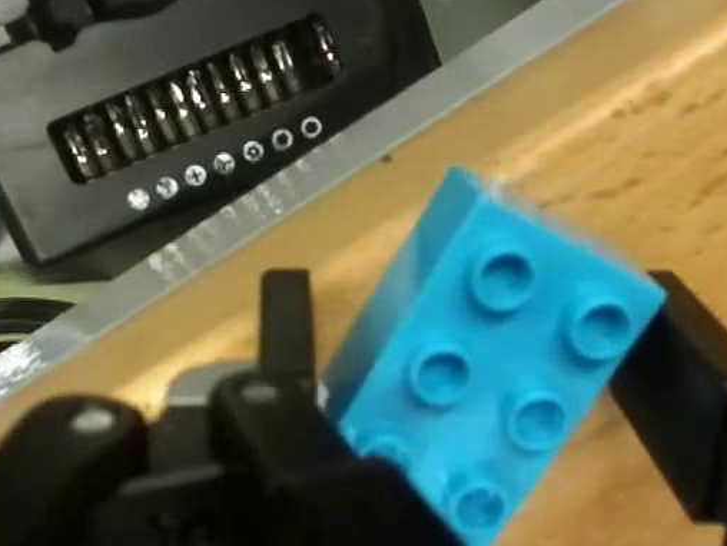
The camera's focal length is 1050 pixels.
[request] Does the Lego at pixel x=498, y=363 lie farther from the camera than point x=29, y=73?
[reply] No
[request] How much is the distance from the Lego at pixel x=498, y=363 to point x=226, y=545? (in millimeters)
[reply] 51 mm
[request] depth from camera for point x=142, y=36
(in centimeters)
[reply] 27.9 cm
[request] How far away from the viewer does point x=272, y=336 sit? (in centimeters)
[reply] 14.3 cm
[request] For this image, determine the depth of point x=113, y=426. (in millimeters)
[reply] 113 mm
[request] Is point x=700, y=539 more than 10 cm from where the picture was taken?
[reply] Yes
